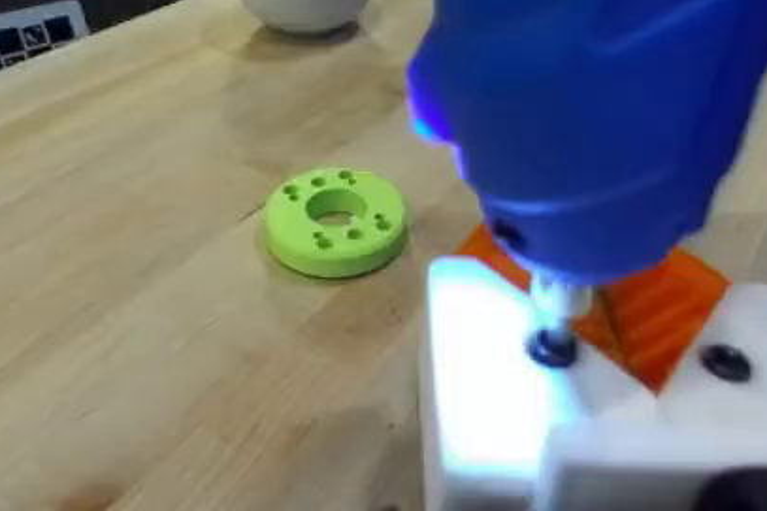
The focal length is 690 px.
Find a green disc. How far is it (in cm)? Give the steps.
Location: (336, 208)
Edge pixels: (266, 223), (406, 223)
Span in pixels = 406 - 266 = 140 px
True span ≈ 8.5 cm
Depth = focal length * true span / span in pixels = 690 * 8.5 / 140 = 41.9 cm
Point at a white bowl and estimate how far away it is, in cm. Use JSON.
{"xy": [298, 2], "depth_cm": 62.1}
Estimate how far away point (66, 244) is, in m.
0.425
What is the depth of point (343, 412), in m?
0.333
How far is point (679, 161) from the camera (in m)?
0.112
